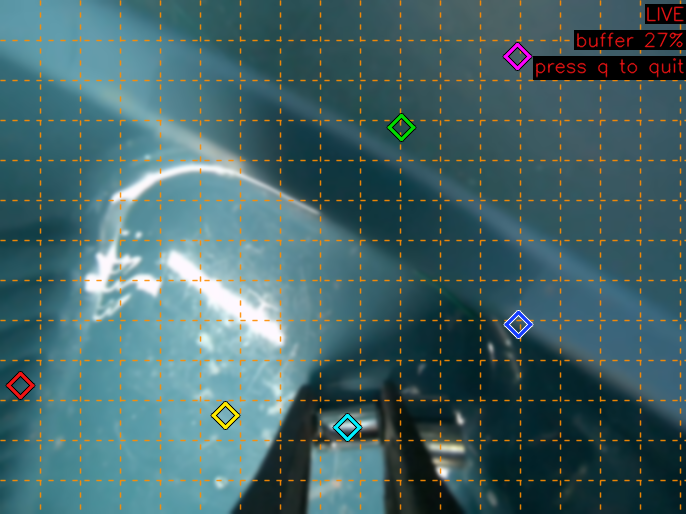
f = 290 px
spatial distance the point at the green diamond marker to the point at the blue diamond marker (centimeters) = 7
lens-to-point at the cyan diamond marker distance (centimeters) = 9
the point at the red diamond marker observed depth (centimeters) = 9
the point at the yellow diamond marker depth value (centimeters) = 10
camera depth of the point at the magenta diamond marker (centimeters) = 7
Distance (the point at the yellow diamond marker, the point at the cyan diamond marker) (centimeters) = 4
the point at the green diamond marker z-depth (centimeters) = 8
